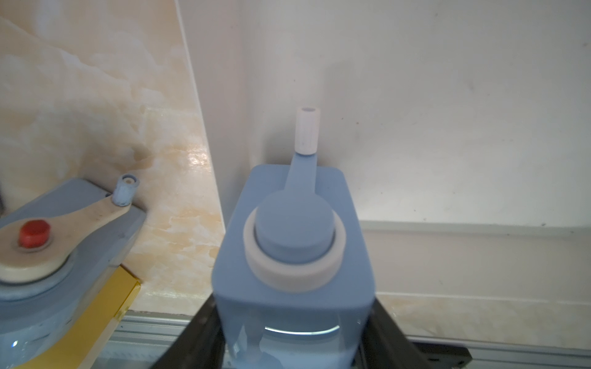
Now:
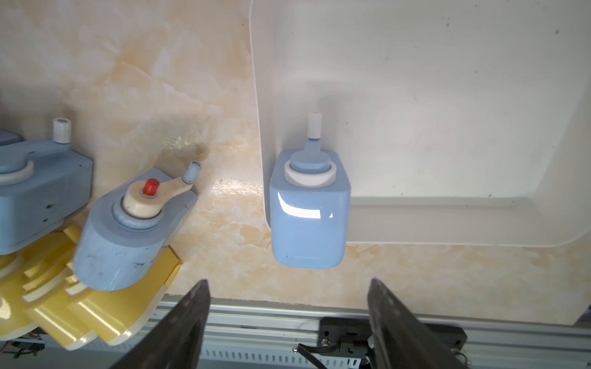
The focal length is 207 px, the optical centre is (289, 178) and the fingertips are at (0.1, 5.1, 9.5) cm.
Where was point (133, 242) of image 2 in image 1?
[11, 323]
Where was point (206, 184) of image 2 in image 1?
[156, 198]
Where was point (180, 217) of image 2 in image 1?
[112, 254]
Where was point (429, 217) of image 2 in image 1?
[459, 252]
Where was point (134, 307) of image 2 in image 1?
[67, 360]
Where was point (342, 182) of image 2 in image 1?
[354, 265]
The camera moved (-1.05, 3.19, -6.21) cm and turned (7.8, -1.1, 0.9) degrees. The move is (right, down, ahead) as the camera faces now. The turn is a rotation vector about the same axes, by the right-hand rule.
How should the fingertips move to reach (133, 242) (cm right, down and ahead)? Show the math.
Same point in image 1: (11, 323)
Lens distortion: small
With the camera's turn undone = (11, 323) rotated by (-7.8, 1.1, -0.9) degrees = (-6, 370)
Parallax in x = -6 - 133 = -139 px
Pixels from centre = -6 - 289 = -295 px
Depth = (focal length * move right - pixels from centre * move ahead) / parallax = (207 * (-1.05) - (-295) * (-6.21)) / (-139) = (-217.35 - 1831.95) / (-139) = -2049.3 / (-139) = 14.7 cm
Right of the camera ~ -11.1 cm
Down from the camera ~ 4.2 cm
From the fingertips = (right, down, depth) - fingertips = (-11.1, 4.2, 14.7) - (0.1, 5.1, 9.5) = (-11.2, -0.9, 5.2) cm
If I closed now, would that point be between the fingertips? no
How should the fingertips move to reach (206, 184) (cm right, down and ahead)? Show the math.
Same point in image 1: (156, 198)
Lens distortion: small
With the camera's turn undone = (156, 198) rotated by (-7.8, 1.1, -0.9) degrees = (159, 229)
Parallax in x = 159 - 206 = -47 px
Pixels from centre = 159 - 289 = -130 px
Depth = (focal length * move right - pixels from centre * move ahead) / parallax = (207 * (-1.05) - (-130) * (-6.21)) / (-47) = (-217.35 - 807.3) / (-47) = -1024.65 / (-47) = 21.8 cm
Right of the camera = (x - centre x) * depth / focal length = (206 - 289) * 21.8 / 207 = -8.7 cm
Down from the camera = (y - centre y) * depth / focal length = (184 - 178) * 21.8 / 207 = 0.6 cm
From the fingertips = (right, down, depth) - fingertips = (-8.7, 0.6, 21.8) - (0.1, 5.1, 9.5) = (-8.8, -4.5, 12.3) cm
If I closed now, would that point be between the fingertips? no
